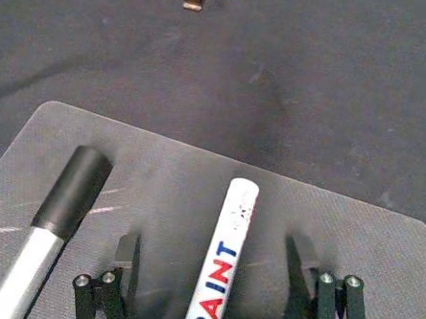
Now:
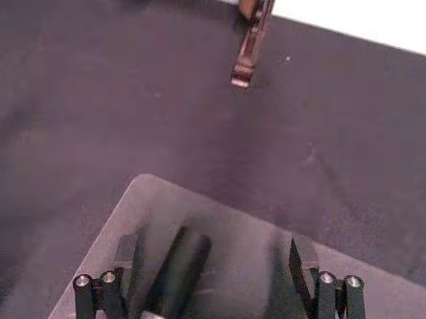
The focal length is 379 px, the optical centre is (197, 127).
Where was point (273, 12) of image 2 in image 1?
out of view
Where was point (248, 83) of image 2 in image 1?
[200, 6]
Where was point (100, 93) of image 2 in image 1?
[45, 21]
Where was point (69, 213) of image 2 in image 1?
[3, 135]
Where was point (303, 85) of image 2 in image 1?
[260, 7]
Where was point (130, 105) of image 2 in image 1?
[74, 32]
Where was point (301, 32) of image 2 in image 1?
out of view
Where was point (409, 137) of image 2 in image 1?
[369, 55]
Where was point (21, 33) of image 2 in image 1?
out of view
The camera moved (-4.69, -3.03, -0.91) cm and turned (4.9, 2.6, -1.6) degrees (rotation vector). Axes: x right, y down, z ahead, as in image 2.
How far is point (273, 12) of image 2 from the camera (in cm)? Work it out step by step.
Match in image 1: out of view, so can't triangulate
Estimated depth ~ 34.5 cm
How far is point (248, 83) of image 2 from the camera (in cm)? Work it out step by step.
Match in image 1: (200, 6)
Lens distortion: small
Without the rotation = (200, 6) rotated by (-4.9, -2.6, 1.6) degrees = (186, 41)
Shift in x = 186 - 248 = -62 px
Pixels from centre = 186 - 197 = -11 px
Depth = (focal length * move right - pixels from centre * move ahead) / shift = (379 * (-4.69) - (-11) * (-0.91)) / (-62) = (-1777.51 - 10.01) / (-62) = -1787.52 / (-62) = 28.8 cm
